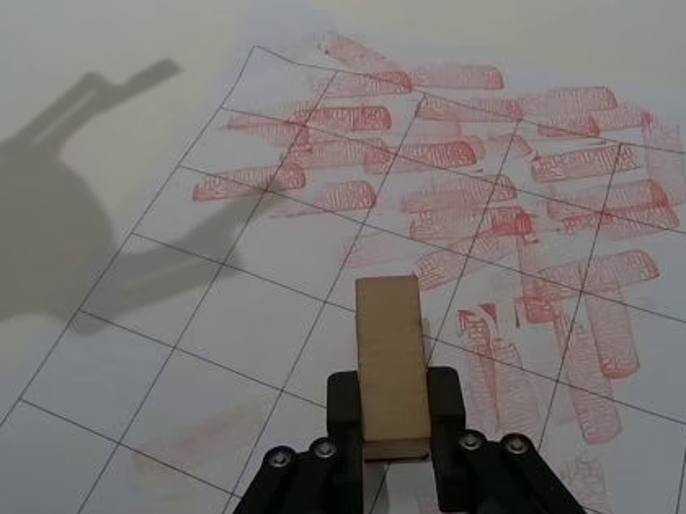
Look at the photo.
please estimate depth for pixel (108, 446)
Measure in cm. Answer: I'd estimate 20 centimeters.
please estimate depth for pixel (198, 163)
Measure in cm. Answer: I'd estimate 24 centimeters.
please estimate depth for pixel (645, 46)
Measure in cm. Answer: I'd estimate 23 centimeters.
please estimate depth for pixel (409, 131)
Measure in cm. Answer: I'd estimate 23 centimeters.
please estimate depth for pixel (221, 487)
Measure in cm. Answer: I'd estimate 19 centimeters.
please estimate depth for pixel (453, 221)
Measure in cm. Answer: I'd estimate 21 centimeters.
